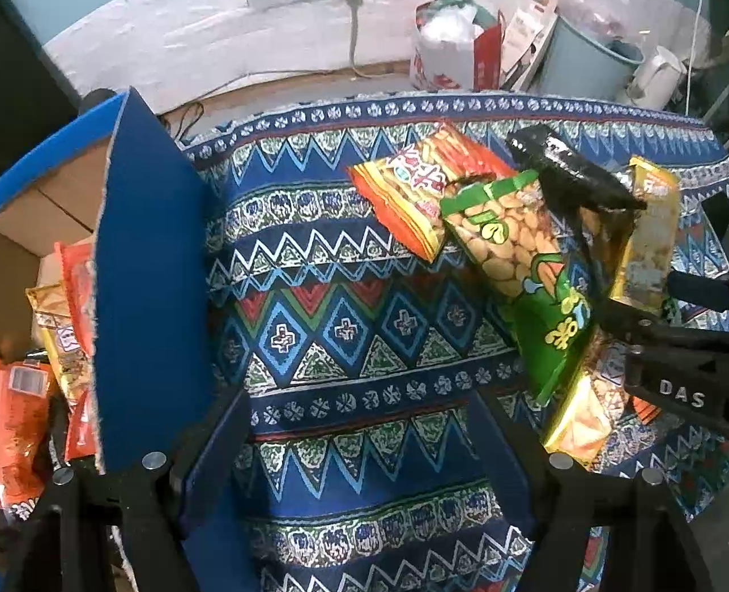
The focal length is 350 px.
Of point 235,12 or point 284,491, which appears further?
point 235,12

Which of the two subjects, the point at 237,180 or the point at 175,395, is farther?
the point at 237,180

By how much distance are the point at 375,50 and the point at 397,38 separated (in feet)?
0.210

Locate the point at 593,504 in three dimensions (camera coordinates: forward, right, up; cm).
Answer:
(5.7, 5.4, -4.8)

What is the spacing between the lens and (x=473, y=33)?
0.485 m

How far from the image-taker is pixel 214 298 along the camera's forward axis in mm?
210

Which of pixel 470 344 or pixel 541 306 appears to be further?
pixel 470 344

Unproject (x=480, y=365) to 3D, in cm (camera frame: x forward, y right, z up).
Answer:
(20.4, 7.2, -4.3)

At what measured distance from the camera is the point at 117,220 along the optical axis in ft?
0.393

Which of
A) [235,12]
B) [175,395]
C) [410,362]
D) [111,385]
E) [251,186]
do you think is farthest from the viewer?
[235,12]

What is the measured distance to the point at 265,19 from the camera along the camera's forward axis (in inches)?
22.10

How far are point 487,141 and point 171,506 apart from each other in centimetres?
29.1

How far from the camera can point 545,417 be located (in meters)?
0.194

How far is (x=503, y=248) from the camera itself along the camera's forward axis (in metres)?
0.169

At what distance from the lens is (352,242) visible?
0.715 feet

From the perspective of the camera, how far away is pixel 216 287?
0.697ft

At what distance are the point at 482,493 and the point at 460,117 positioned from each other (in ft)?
0.886

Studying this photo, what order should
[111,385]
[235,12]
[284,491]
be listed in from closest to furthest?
[111,385]
[284,491]
[235,12]

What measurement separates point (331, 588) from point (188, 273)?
0.204m

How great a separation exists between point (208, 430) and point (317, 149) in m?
0.209

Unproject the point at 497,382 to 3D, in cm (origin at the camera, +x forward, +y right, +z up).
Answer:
(20.1, 8.3, -5.4)

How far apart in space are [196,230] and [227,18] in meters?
0.671

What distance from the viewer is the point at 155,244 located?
15.2 cm
